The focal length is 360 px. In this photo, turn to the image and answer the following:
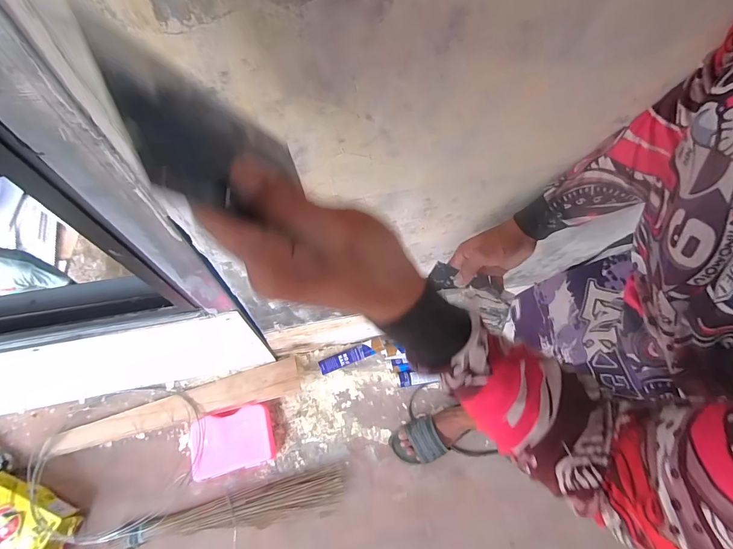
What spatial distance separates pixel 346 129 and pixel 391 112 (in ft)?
0.14

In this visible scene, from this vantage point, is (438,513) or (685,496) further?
(438,513)

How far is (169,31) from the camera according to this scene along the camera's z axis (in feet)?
0.68

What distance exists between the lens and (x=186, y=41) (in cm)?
21.6

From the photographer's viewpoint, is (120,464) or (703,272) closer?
(703,272)

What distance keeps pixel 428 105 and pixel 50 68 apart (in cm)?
25.7

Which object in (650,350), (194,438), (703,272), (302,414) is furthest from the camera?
(302,414)

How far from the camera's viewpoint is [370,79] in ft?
0.87

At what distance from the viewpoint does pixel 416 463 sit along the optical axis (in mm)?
1088

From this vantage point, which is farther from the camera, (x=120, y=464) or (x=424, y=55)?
(x=120, y=464)

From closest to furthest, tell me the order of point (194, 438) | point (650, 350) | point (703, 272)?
1. point (703, 272)
2. point (650, 350)
3. point (194, 438)

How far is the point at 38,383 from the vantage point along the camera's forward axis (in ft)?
3.56

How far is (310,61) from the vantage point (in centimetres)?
24.4

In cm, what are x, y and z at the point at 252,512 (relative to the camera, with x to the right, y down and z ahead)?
(-30.7, 64.3, 96.2)

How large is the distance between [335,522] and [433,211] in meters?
0.98

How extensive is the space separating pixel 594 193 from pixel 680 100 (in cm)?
11.1

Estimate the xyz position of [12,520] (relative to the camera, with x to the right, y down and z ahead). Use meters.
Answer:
(-0.886, 0.617, 0.894)

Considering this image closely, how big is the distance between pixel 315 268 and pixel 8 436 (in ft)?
4.56

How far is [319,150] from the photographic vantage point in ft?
1.07

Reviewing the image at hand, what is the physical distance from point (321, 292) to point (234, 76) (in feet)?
0.55

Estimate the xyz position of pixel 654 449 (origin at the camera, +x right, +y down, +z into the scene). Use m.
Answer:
(0.173, 0.105, 0.214)

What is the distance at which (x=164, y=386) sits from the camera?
3.596 ft

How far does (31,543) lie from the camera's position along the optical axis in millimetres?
891
